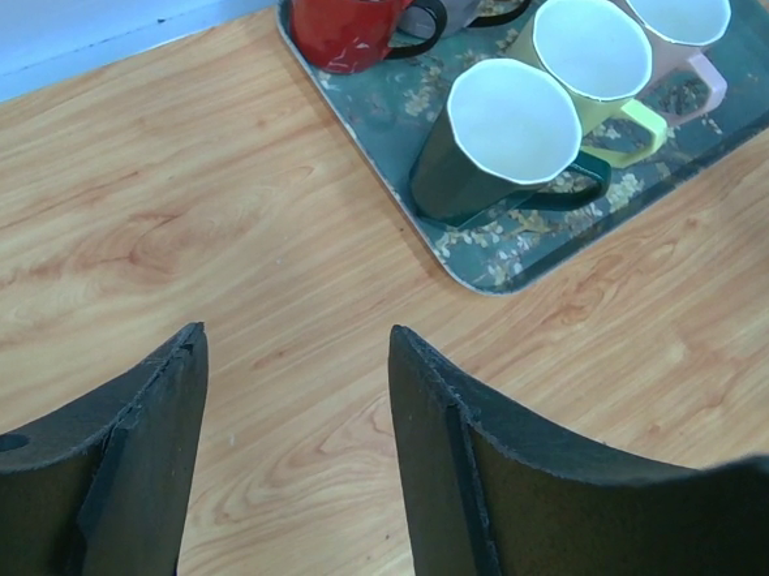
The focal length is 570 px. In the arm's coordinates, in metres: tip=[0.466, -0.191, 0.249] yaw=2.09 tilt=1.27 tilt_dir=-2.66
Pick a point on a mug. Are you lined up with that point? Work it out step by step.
Mug: pixel (347, 34)
Where the gripper would land if lowered vertically: (254, 426)
Gap right in the picture ≈ 0.055 m
Gap up in the picture ≈ 0.272 m
Picture right, in the arm's axes = (cos(yaw), sin(yaw)) = (cos(2.09), sin(2.09)) = (-0.496, 0.868)
Picture up, in the arm's axes = (-sin(yaw), cos(yaw)) = (-0.868, -0.496)
Move = gap right × picture right + gap up × picture up = 0.055 × (-0.496, 0.868) + 0.272 × (-0.868, -0.496) = (-0.263, -0.087) m
Target = tip + move = (0.466, -0.191) + (-0.263, -0.087) = (0.203, -0.278) m
Distance to move = √((-0.263)² + (-0.087)²) = 0.277 m
Lined up (within 0.02 m)? 0.277 ≥ 0.02, so no
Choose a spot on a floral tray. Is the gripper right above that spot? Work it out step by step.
Floral tray: pixel (386, 100)
Where the gripper would land if lowered vertically: (254, 426)
Gap right in the picture ≈ 0.096 m
Gap up in the picture ≈ 0.255 m
Picture right, in the arm's axes = (cos(yaw), sin(yaw)) = (cos(2.09), sin(2.09)) = (-0.496, 0.868)
Picture up, in the arm's axes = (-sin(yaw), cos(yaw)) = (-0.868, -0.496)
Move = gap right × picture right + gap up × picture up = 0.096 × (-0.496, 0.868) + 0.255 × (-0.868, -0.496) = (-0.269, -0.043) m
Target = tip + move = (0.466, -0.191) + (-0.269, -0.043) = (0.197, -0.234) m
Distance to move = √((-0.269)² + (-0.043)²) = 0.272 m
Lined up (within 0.02 m)? 0.272 ≥ 0.02, so no
